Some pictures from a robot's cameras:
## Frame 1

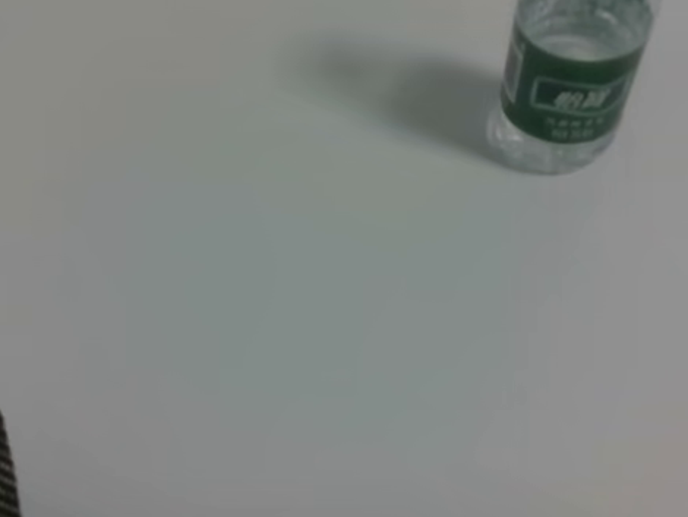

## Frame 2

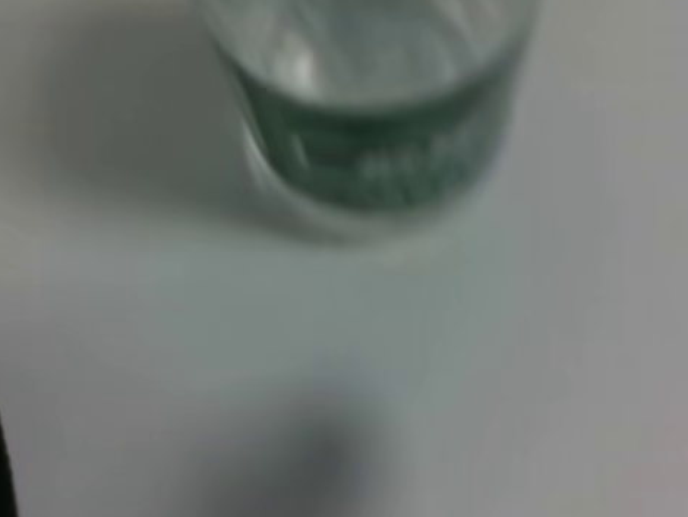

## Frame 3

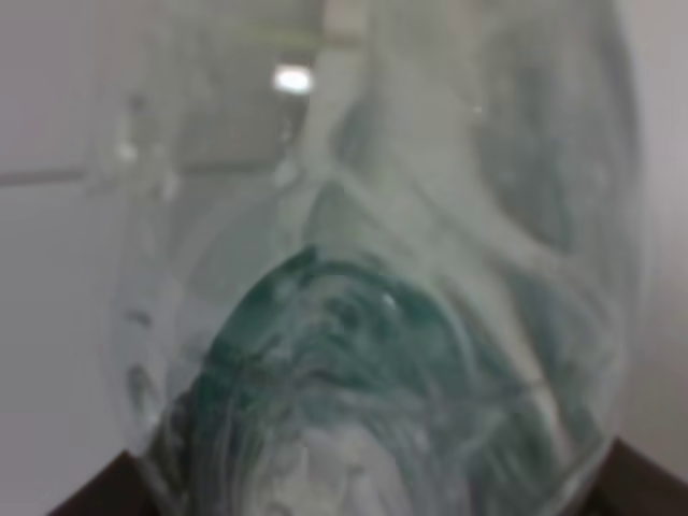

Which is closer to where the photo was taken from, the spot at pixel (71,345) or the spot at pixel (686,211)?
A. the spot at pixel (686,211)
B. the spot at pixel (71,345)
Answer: A.
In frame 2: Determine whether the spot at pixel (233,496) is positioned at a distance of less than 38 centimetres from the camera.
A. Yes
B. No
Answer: A.
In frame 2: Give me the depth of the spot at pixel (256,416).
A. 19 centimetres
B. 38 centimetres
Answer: A.
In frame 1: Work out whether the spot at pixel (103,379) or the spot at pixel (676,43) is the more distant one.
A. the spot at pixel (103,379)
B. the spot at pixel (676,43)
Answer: B.
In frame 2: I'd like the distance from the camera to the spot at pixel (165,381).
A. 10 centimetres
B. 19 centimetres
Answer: B.
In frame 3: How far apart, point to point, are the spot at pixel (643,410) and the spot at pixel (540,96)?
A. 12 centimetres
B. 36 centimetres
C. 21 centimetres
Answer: A.
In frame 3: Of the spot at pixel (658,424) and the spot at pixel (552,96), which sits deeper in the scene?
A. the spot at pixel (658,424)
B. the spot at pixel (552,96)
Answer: B.
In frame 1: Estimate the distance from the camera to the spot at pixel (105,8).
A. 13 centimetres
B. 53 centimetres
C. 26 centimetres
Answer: B.
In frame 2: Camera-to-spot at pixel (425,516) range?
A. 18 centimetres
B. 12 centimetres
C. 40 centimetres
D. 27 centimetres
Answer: A.
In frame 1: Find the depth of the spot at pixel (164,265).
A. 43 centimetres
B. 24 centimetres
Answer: A.
